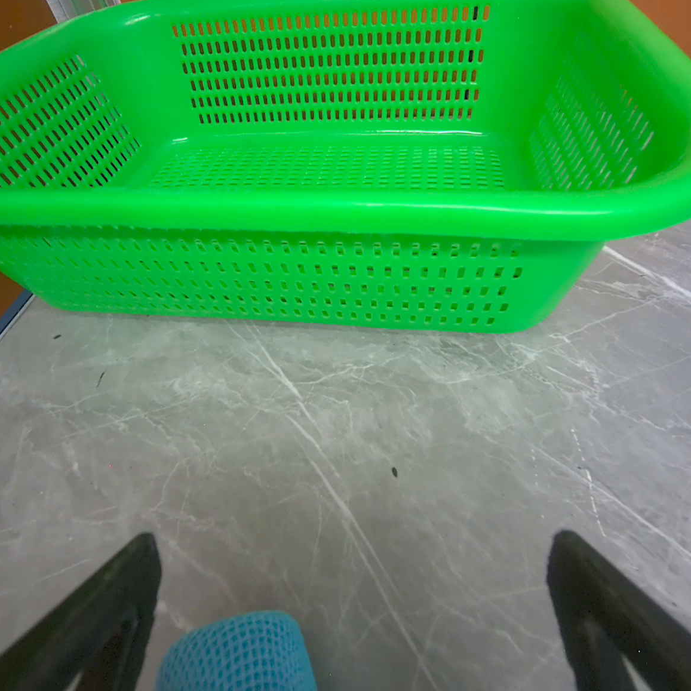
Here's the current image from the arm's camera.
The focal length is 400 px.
From the wrist camera, does the green perforated basket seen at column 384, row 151 show up left or right of the gripper?
right

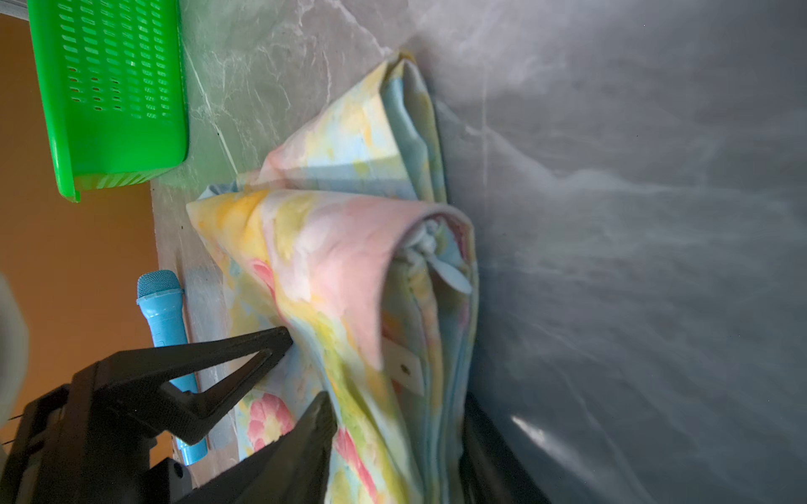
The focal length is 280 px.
From the wrist camera, does the green perforated basket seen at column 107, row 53 show up left or right of the gripper?
left

